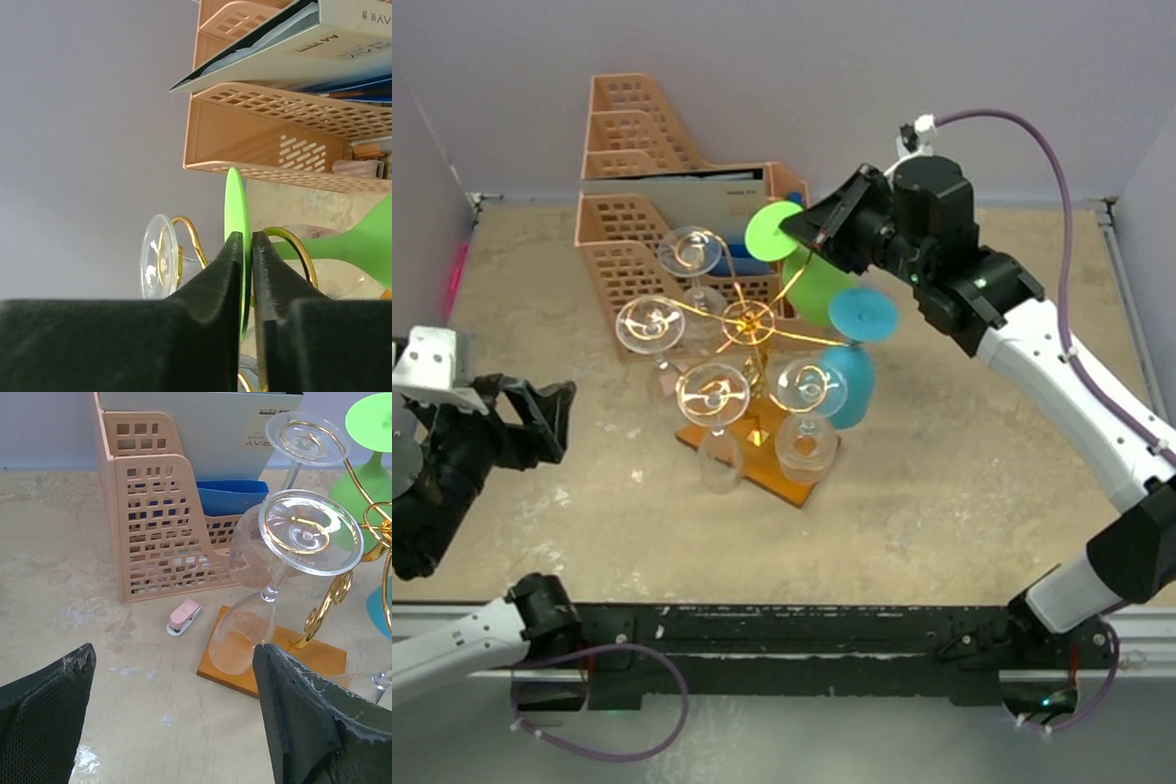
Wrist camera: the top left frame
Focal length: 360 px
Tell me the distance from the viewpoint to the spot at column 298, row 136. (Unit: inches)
approximately 18.8 in
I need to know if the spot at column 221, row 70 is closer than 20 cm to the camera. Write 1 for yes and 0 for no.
0
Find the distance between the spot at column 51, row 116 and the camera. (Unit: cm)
approximately 65.5 cm
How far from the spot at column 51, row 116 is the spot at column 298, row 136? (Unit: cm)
approximately 42.8 cm
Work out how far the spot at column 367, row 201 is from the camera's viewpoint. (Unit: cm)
approximately 48.8 cm
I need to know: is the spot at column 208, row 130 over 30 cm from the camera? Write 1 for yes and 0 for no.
1
